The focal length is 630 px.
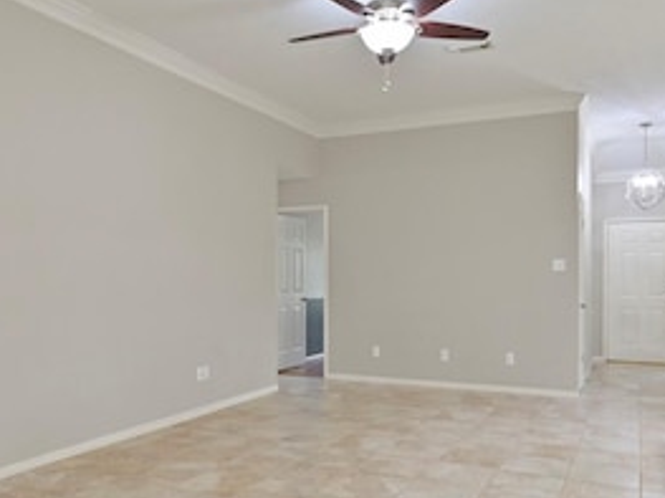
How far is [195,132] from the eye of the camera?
210 inches

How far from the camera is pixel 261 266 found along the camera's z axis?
6229mm

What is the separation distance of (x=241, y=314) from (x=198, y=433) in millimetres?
1441

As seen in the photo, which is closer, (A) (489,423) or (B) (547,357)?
(A) (489,423)

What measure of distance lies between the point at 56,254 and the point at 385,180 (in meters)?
3.92

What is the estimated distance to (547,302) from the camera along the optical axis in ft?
20.6

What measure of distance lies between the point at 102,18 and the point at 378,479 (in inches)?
136

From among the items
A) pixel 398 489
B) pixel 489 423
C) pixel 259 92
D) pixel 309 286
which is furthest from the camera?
pixel 309 286

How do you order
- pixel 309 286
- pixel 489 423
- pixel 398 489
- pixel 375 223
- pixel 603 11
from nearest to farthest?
pixel 398 489
pixel 603 11
pixel 489 423
pixel 375 223
pixel 309 286

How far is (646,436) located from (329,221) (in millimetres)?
3921

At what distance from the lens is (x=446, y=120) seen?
22.1 ft

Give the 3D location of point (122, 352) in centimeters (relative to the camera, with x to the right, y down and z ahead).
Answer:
(-152, 76, 449)

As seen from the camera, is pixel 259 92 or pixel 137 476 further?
pixel 259 92

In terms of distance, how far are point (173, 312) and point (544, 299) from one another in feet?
11.8

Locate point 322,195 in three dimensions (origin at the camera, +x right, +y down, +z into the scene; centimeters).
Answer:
(-13, -60, 739)

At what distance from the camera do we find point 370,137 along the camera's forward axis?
712cm

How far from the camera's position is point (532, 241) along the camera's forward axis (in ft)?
20.9

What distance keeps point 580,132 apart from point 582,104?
0.27 metres

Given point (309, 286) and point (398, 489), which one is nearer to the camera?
point (398, 489)

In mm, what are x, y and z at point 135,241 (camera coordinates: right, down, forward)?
(-1469, -45, 4651)

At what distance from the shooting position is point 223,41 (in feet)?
15.5

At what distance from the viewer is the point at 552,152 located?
20.7 feet

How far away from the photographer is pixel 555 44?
4.79 m
